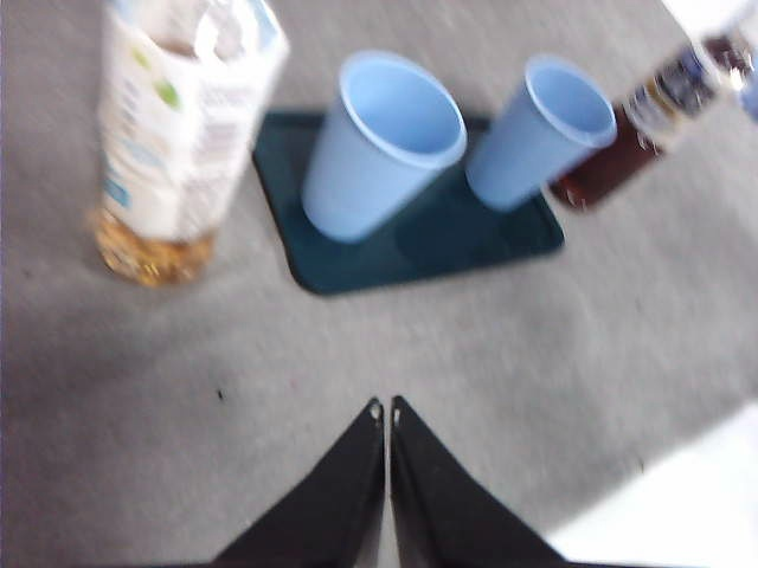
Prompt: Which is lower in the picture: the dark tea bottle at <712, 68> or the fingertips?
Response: the fingertips

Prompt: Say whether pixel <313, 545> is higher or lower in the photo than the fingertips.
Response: lower

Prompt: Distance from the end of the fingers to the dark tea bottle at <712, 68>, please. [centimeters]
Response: 41.5 cm

